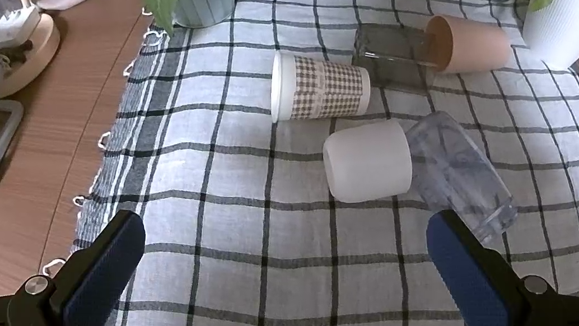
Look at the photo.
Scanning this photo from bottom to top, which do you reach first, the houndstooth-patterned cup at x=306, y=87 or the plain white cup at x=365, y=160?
the plain white cup
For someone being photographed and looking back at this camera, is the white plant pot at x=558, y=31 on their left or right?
left
